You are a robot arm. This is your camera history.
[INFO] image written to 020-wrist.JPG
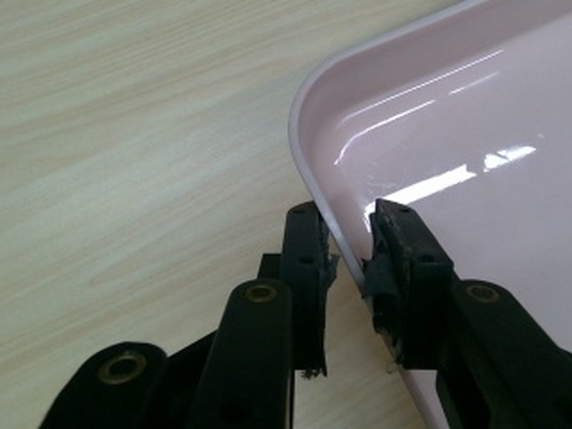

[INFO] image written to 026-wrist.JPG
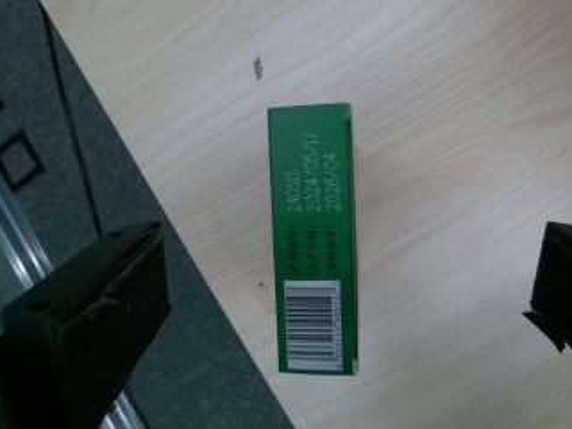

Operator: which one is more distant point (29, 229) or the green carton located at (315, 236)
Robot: Point (29, 229).
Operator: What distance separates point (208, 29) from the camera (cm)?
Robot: 27.5cm.
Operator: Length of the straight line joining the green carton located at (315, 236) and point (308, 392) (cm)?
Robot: 19.5cm.
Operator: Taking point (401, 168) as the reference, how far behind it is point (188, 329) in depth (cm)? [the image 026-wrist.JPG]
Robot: 71.4cm.
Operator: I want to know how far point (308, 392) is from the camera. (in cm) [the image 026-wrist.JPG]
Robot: 27.9cm.
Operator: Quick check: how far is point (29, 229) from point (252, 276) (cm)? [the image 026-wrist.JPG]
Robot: 97.8cm.
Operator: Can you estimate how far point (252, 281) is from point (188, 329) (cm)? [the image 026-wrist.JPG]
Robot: 76.0cm.
